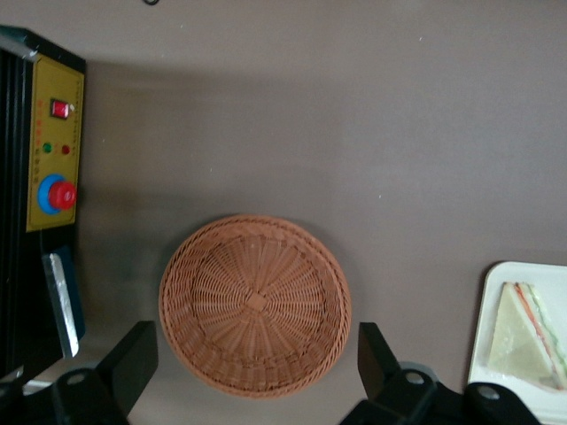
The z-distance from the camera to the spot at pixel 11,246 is 43.2 cm.
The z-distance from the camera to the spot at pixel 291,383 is 53.3 cm.
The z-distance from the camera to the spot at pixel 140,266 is 57.2 cm.
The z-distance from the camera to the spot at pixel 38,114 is 43.6 cm.
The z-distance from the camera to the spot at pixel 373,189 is 52.9 cm.
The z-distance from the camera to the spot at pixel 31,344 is 48.8 cm.
